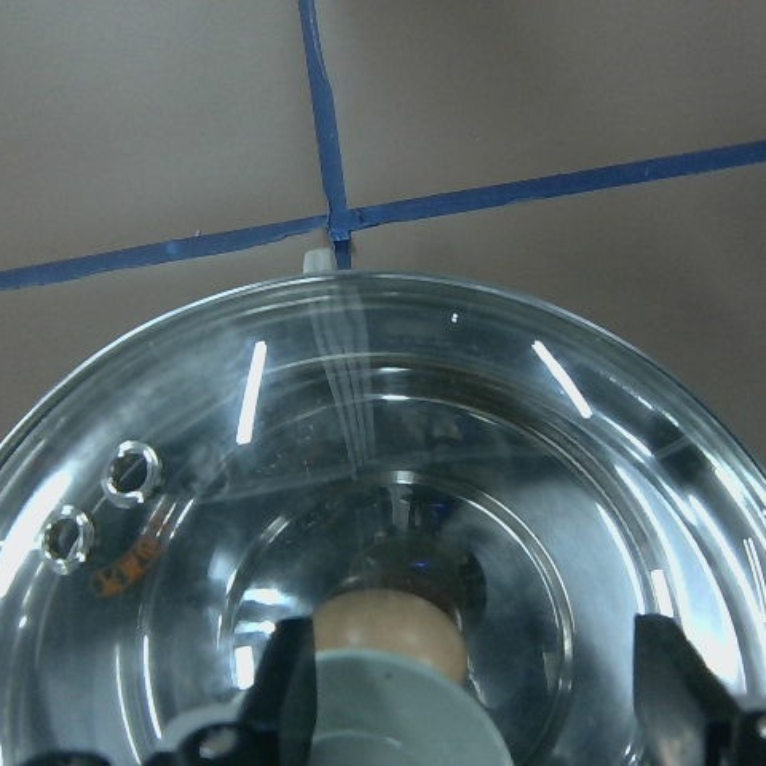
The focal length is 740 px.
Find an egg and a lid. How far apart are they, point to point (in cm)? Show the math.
Egg: at (377, 618), depth ≈ 24.0 cm
Lid: at (544, 482), depth ≈ 25.6 cm
Difference in the image plane ≈ 7.1 cm
Depth difference = 25.6 − 24.0 = 1.6 cm
Total distance = √(difference in the image plane² + depth difference²) = √(7.1² + 1.6²) = 7.3 cm
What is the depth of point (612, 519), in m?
0.24
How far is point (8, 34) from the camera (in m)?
0.35
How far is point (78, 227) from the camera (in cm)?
34.4
